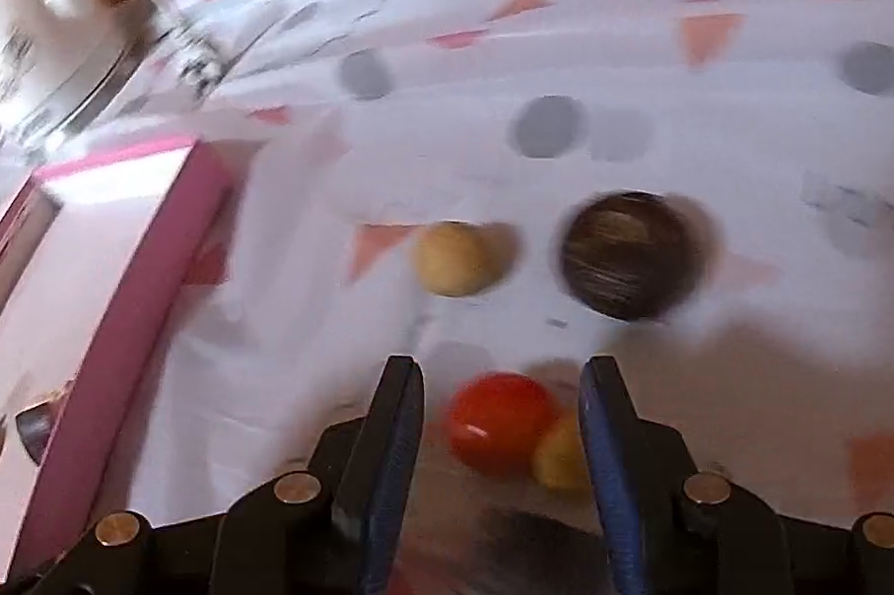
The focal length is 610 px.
shallower of the red fruit at <499, 415> and the white kettle - The red fruit.
the red fruit at <499, 415> span across - 2.6 cm.
the white kettle at <33, 40> to the red fruit at <499, 415> dist - 45.8 cm.
